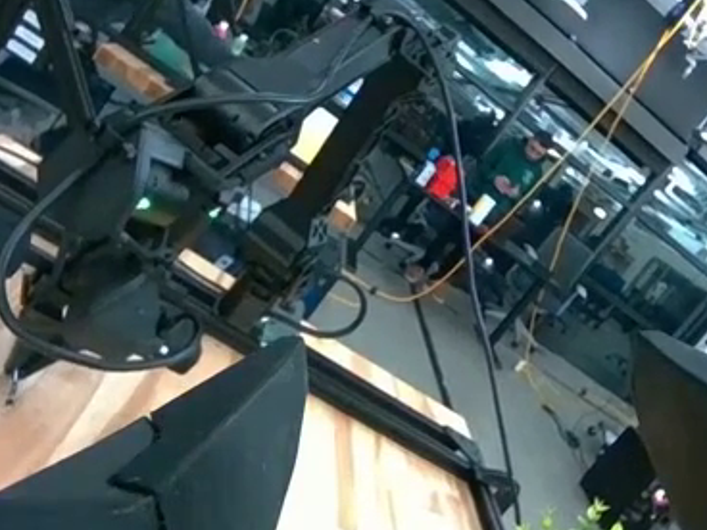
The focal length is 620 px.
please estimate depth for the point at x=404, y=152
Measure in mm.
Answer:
about 4300 millimetres
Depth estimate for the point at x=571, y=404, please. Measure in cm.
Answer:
about 464.0 centimetres
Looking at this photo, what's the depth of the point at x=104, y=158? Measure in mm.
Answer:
about 383 millimetres
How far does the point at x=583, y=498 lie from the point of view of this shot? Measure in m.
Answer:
about 3.343 metres
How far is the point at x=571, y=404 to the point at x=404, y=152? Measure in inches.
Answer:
about 90.2 inches
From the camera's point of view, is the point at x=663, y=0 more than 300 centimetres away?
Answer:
yes
